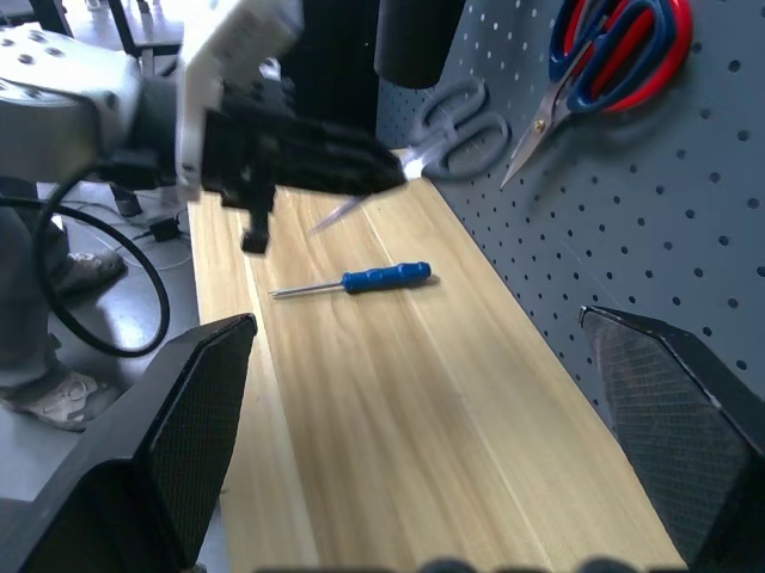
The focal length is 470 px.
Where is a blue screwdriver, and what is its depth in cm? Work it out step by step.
Location: (408, 273)
Edges: (272, 296), (430, 271)
Size in pixels = √((430 − 272)² + (296 − 271)²) = 160 px
True size ≈ 15.2 cm
Depth = focal length × true size / size in pixels = 470 × 15.2 / 160 = 44.6 cm
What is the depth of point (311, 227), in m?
0.522
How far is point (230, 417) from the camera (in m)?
0.087
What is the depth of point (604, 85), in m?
0.279
